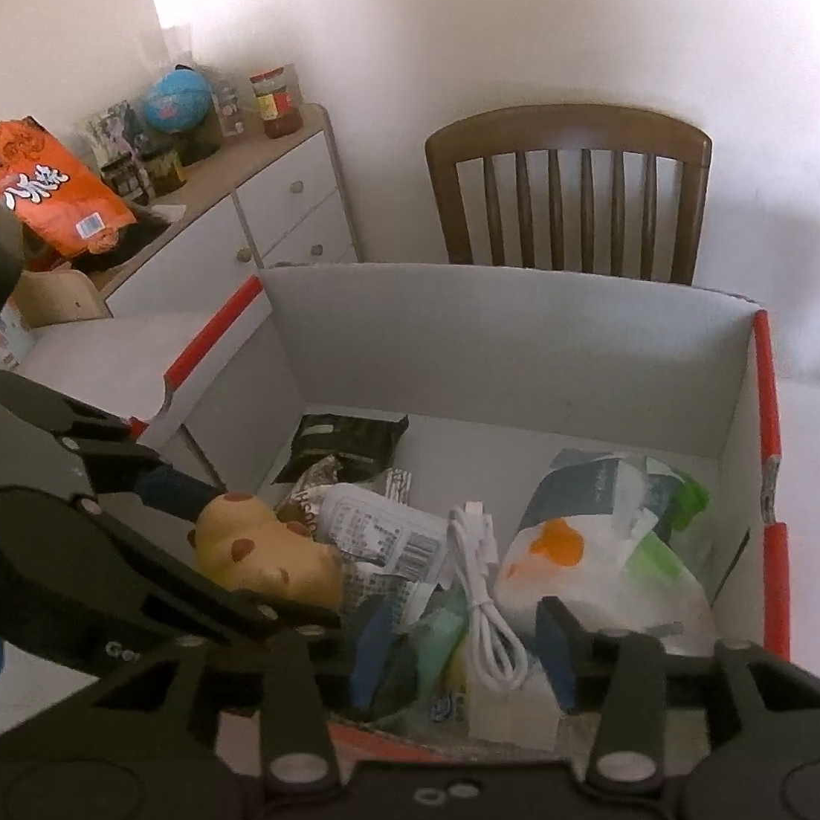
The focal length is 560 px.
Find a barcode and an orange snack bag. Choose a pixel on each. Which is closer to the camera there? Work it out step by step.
Barcode: at (417, 556), depth ≈ 24.2 cm
Orange snack bag: at (82, 207), depth ≈ 48.1 cm
Depths: 24.2 < 48.1
Closer to the camera: barcode
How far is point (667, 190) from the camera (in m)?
0.778
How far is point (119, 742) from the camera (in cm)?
5.4
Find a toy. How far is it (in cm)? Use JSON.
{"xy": [244, 546], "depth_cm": 19.0}
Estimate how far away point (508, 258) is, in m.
0.937
